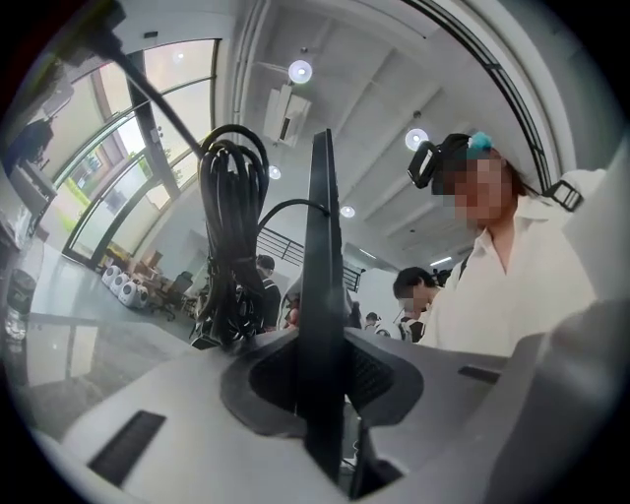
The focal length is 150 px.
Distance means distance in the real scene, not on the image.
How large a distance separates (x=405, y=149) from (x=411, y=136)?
1717mm

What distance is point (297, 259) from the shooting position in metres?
5.129

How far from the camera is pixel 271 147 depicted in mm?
4642

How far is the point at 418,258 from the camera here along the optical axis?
7773 millimetres

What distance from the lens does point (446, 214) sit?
5.061 metres

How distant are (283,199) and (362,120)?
4.031m

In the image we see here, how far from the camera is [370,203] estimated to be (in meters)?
5.948

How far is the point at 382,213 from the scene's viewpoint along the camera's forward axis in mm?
6212

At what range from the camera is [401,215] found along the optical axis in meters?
5.957

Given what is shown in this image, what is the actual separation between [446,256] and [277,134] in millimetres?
9788

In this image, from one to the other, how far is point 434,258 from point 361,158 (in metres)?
6.986

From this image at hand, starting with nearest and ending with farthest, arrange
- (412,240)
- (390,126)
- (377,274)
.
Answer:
(390,126), (377,274), (412,240)

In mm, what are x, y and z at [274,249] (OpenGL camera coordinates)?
(-1471, 153, -4937)

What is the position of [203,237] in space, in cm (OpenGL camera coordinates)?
(-374.3, 53.8, -417.1)

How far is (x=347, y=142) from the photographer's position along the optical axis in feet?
13.689

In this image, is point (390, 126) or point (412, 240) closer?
point (390, 126)

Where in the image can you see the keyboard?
(322, 294)

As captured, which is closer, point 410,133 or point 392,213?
point 410,133
